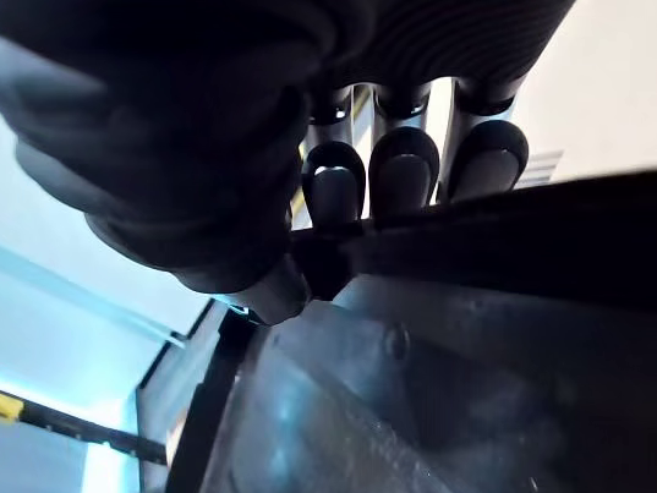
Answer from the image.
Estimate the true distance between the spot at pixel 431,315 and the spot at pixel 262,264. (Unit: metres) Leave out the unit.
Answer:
0.056
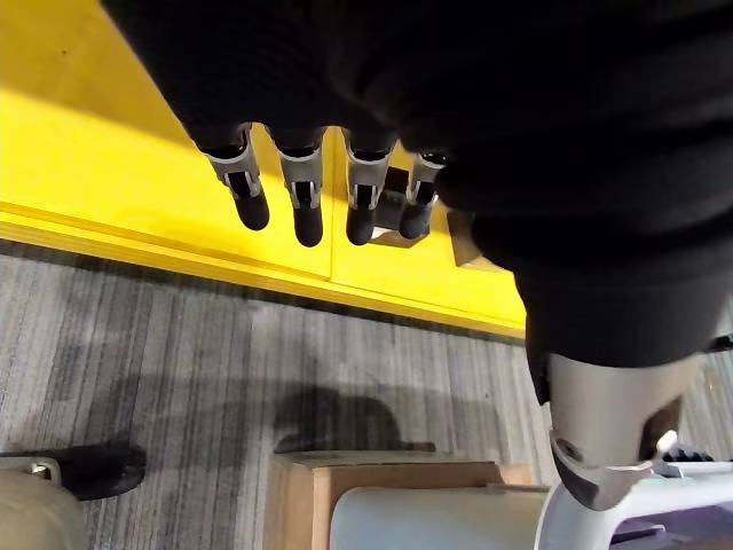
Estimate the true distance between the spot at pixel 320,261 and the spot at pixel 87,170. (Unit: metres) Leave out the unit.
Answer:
0.249
